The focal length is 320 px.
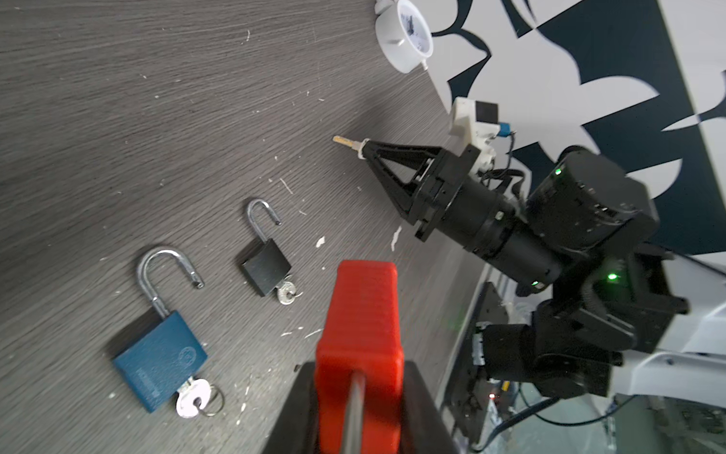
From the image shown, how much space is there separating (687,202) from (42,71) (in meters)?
0.770

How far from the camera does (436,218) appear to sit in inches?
11.10

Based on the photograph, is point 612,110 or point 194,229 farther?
point 612,110

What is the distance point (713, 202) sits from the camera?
49.8 centimetres

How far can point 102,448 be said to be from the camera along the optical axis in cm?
17.2

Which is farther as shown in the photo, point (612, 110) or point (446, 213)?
point (612, 110)

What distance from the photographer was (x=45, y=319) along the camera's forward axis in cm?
16.3

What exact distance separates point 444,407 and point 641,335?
19.9 cm

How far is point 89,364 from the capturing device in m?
0.173

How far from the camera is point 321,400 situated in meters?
0.078

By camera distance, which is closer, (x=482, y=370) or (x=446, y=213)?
(x=446, y=213)

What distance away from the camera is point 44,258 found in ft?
0.546

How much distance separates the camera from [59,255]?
171 mm

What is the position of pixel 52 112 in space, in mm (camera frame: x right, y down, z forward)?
(-178, -62, 176)

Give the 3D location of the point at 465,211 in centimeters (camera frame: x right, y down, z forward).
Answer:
(9.1, -1.4, 28.9)

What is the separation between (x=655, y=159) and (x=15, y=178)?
0.723 meters

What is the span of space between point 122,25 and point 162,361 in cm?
20.9
